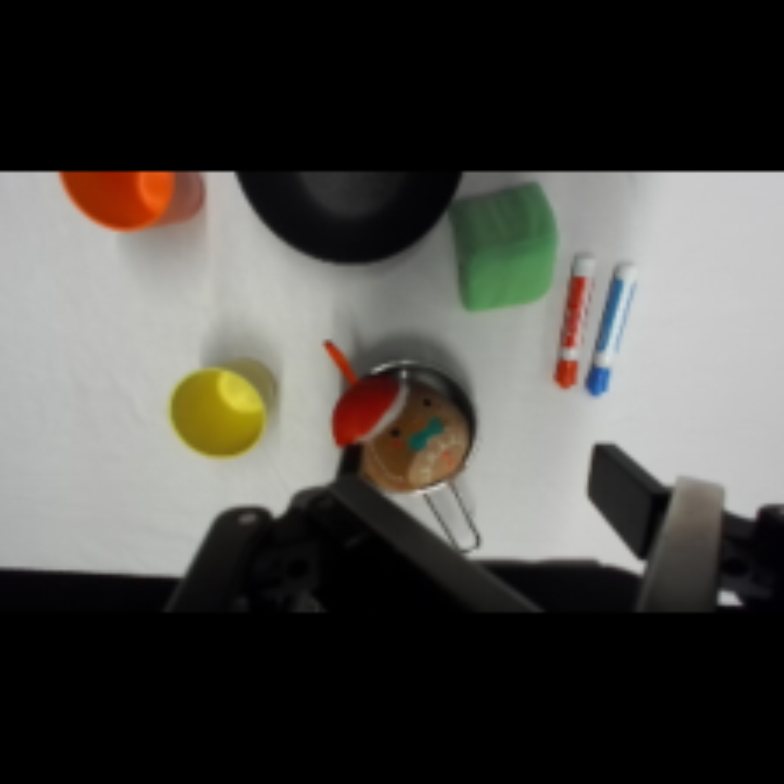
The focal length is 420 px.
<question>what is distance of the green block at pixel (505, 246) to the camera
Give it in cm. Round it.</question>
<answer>roughly 35 centimetres</answer>
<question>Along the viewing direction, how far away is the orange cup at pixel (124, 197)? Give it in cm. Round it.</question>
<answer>roughly 35 centimetres</answer>
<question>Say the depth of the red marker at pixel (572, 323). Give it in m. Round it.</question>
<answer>roughly 0.40 metres</answer>
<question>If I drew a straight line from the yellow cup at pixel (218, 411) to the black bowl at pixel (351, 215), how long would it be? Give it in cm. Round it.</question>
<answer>roughly 23 centimetres</answer>
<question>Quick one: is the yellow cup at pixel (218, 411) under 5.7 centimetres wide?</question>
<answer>no</answer>
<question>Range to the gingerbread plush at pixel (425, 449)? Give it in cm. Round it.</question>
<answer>roughly 37 centimetres</answer>
